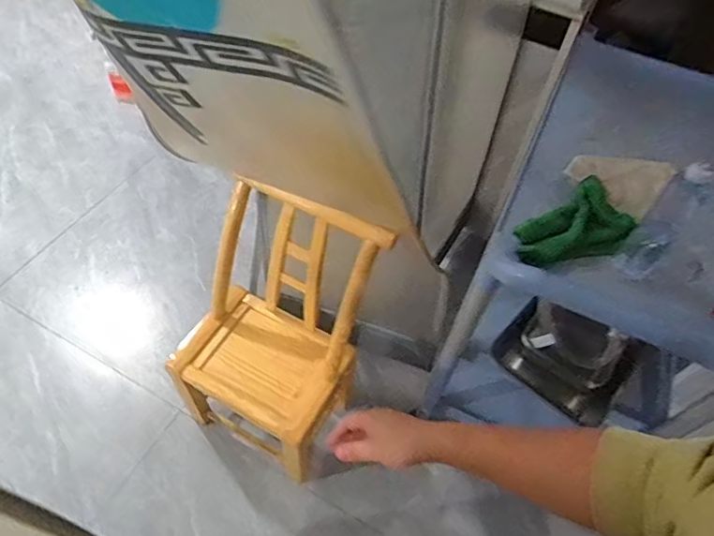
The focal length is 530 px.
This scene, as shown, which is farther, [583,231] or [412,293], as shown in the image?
[412,293]

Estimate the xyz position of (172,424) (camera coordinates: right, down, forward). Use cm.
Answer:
(-55.6, 47.1, 160.1)

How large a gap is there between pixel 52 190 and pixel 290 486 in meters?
1.524

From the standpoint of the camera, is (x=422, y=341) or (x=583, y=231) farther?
(x=422, y=341)

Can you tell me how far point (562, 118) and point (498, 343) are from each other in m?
0.601

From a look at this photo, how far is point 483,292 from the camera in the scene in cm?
118.6

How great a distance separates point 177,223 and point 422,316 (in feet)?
3.757

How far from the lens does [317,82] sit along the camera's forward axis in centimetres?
48.7

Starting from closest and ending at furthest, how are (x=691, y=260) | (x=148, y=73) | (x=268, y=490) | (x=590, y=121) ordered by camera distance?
(x=148, y=73) < (x=691, y=260) < (x=590, y=121) < (x=268, y=490)

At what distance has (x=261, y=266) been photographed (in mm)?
1453

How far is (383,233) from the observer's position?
111.0 centimetres

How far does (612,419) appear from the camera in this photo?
1230 mm

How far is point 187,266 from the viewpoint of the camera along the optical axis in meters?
1.976

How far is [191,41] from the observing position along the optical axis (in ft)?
1.693

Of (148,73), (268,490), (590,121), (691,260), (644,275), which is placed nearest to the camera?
(148,73)

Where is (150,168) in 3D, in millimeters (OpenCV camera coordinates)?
(-850, -411, 2181)

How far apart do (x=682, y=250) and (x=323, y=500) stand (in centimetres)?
111.7

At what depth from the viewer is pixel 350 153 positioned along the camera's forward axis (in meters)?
0.737

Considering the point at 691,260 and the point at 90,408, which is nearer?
the point at 691,260

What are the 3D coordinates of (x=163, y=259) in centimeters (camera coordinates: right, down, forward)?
(-70.9, -3.3, 194.4)

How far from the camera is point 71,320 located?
1.815 m

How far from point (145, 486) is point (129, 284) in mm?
717

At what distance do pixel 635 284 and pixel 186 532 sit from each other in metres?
1.271
